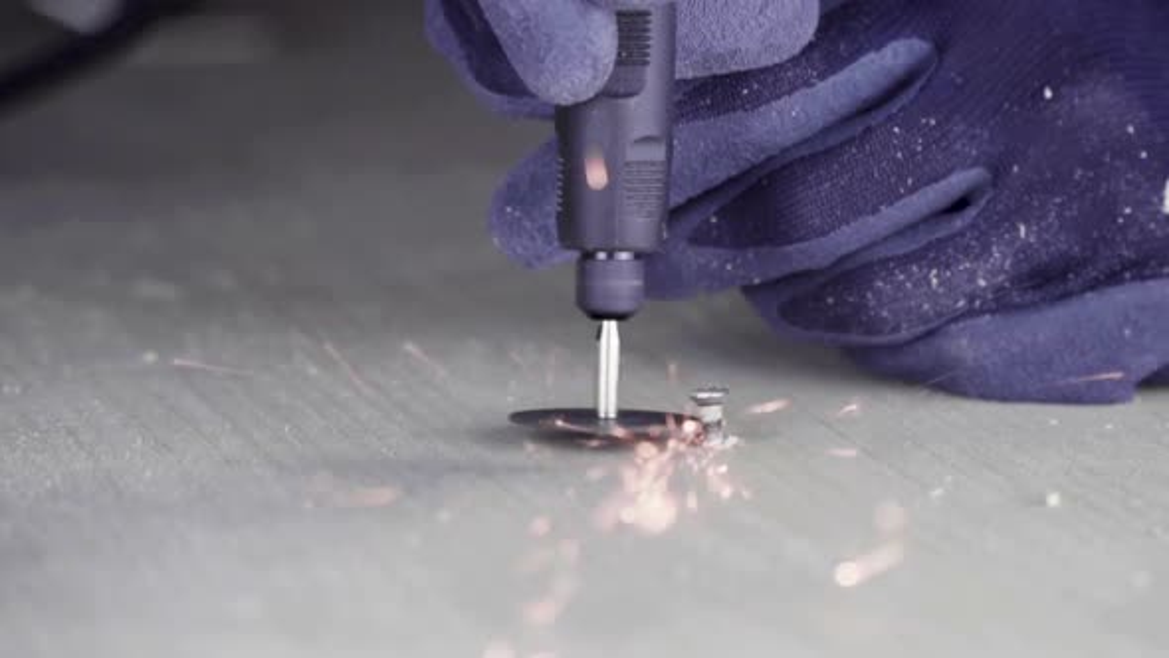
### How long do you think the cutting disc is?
About 34 millimeters

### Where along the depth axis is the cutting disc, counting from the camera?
About 549 millimeters

